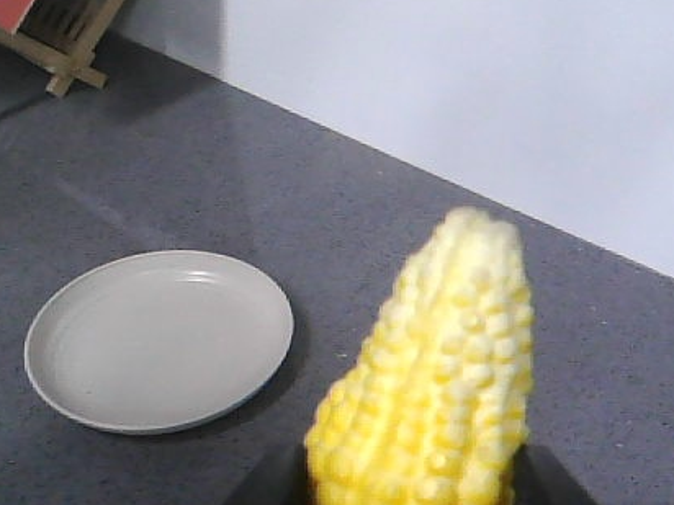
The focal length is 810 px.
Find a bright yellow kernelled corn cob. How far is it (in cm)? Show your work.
Position in the image: (416, 435)
Edges: (310, 462), (511, 469)
Apparent size = sqrt((511 - 310)^2 + (469 - 462)^2) = 201 px
Actual size: about 2.7 cm
Distance = focal length * actual size / apparent size = 810 * 2.7 / 201 = 10.9 cm
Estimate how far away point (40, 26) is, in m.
0.975
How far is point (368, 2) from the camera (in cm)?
80.7
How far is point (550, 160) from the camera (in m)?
0.765
